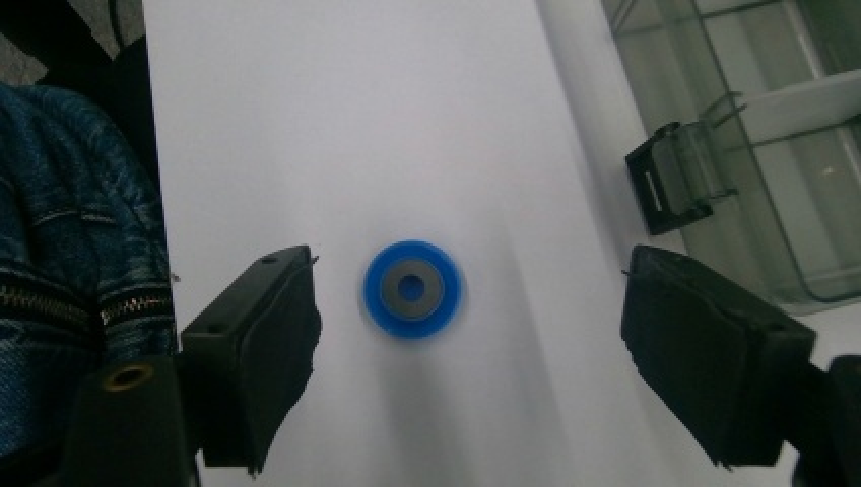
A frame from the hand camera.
Give me the width of the blue disc, please.
=> 2.9 cm.
